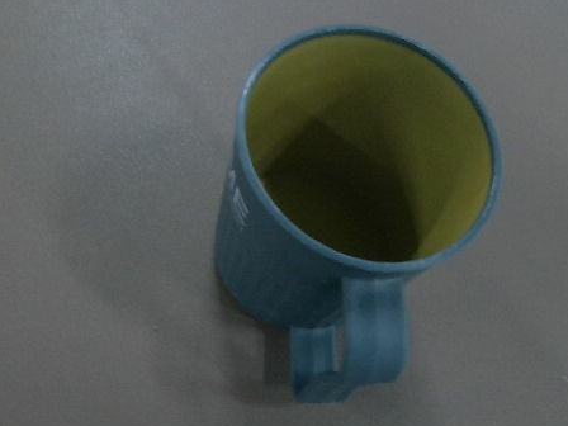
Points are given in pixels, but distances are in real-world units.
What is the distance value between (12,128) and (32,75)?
2.8 cm

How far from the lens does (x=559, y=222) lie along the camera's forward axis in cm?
28.8

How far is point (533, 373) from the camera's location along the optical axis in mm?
253

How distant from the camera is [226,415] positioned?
0.223 metres

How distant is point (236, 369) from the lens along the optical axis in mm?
231

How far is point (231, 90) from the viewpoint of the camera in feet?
0.924

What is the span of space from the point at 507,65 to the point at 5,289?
0.901 feet

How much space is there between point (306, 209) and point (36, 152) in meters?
0.115

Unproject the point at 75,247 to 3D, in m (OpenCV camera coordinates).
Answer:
(-0.081, 0.013, 0.238)

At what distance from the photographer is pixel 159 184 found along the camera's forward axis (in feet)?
0.837

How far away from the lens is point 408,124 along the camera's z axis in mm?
213

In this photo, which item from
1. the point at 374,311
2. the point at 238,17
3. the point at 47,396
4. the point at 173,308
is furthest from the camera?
the point at 238,17

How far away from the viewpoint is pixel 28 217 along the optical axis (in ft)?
0.784

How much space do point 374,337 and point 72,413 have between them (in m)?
0.119

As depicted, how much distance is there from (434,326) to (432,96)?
106 millimetres

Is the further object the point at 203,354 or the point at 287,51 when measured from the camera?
the point at 203,354

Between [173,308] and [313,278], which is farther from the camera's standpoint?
[173,308]

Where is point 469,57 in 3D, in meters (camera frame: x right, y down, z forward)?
(0.104, -0.087, 0.322)

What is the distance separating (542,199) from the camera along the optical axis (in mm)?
292

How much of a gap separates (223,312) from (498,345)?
0.394 feet

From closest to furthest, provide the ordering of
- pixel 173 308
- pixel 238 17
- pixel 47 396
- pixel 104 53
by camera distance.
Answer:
pixel 47 396 < pixel 173 308 < pixel 104 53 < pixel 238 17

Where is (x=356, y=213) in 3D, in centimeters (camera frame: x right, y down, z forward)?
(3.3, 0.0, 26.3)

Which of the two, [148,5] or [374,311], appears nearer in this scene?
[374,311]
